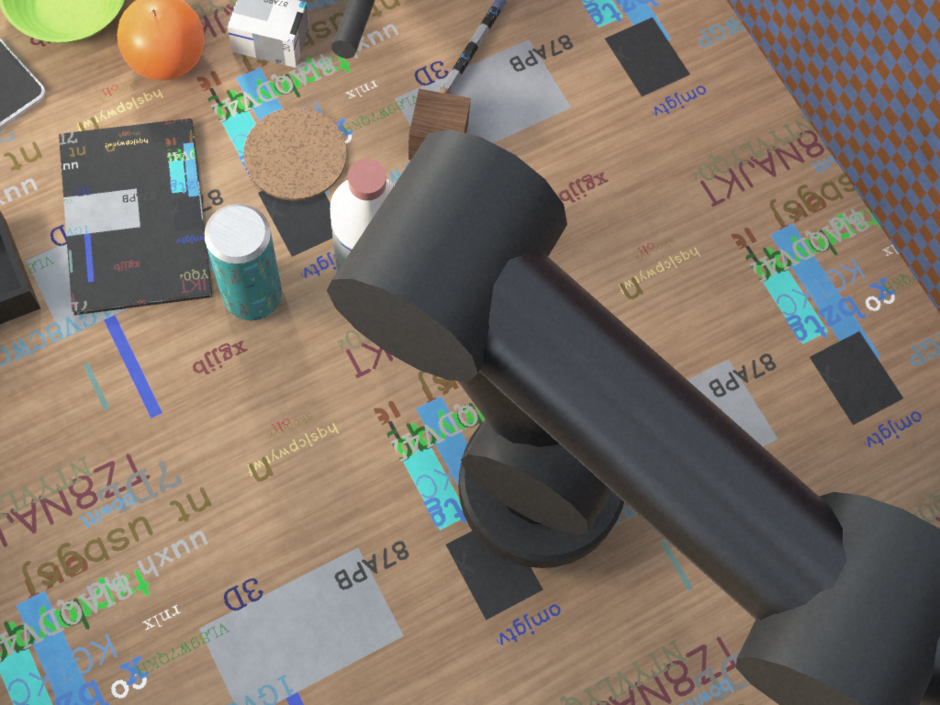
Seen from the camera, the book at pixel (133, 217) lies at a depth of 1.28 m.
The depth of the coaster at pixel (295, 153) is 1.32 m.
From the lens, the pencil at pixel (473, 46) is about 1.36 m away.
Between the surface at (623, 673) and the surface at (564, 467), the one that comes first in depth is the surface at (564, 467).
Measured point to point, the pencil at pixel (473, 46) and the book at pixel (133, 217) are 0.36 m apart.
The camera's distance to the can at pixel (244, 261) comes out to 1.14 m.
